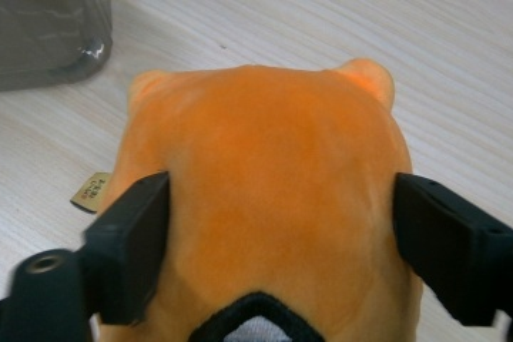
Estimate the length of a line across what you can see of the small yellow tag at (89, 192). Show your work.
Physical size ≈ 2.2 cm
Edges: (81, 209), (99, 173)
Size in pixels = √((99 - 81)² + (209 - 173)²) = 40 px
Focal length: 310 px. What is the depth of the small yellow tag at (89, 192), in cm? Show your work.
Depth = focal length · physical size / size in pixels = 310 · 2.2 / 40 = 17.1 cm
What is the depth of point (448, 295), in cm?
7.2
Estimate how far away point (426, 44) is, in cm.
22.7
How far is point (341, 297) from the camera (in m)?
0.083
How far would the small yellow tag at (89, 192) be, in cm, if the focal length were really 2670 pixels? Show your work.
Depth = focal length · physical size / size in pixels = 2670 · 2.2 / 40 = 146.9 cm
